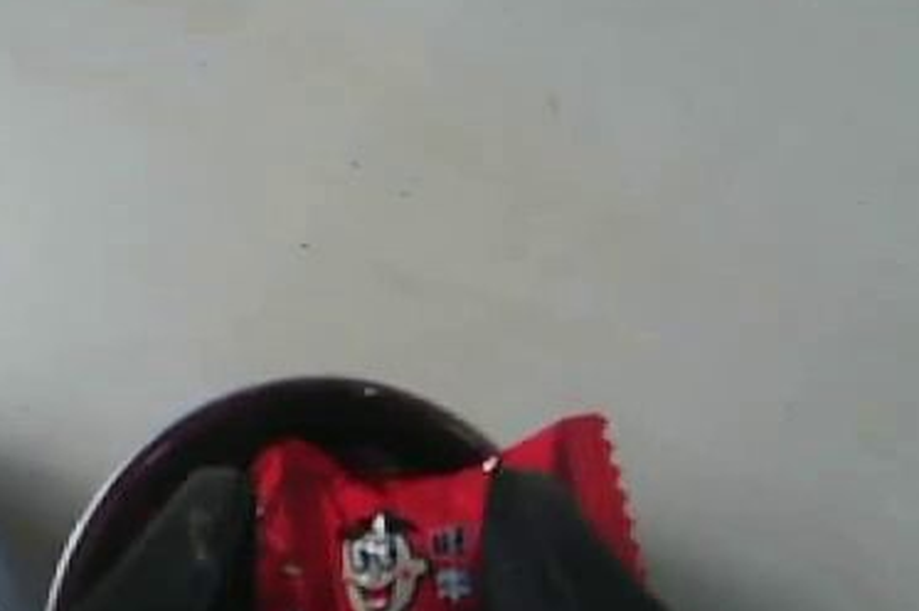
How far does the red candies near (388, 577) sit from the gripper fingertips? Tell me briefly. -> The gap from the gripper tips to the red candies near (388, 577) is around 1.0 cm.
